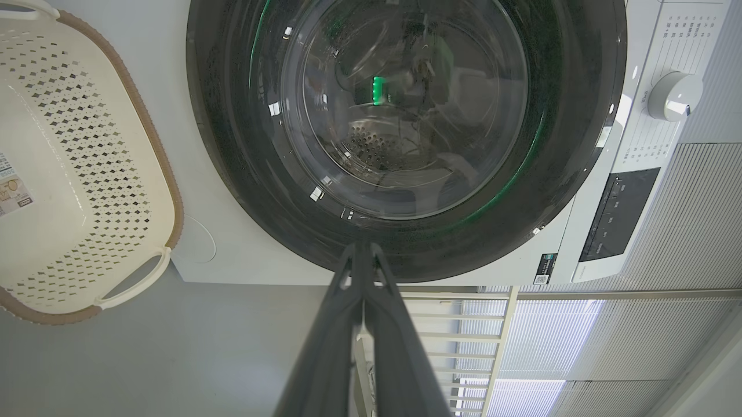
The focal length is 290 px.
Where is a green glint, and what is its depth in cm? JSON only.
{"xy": [379, 80], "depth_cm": 33.9}
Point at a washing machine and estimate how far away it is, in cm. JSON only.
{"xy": [449, 129], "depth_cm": 34.7}
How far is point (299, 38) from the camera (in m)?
0.316
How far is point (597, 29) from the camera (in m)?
0.230
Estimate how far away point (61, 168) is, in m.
0.355
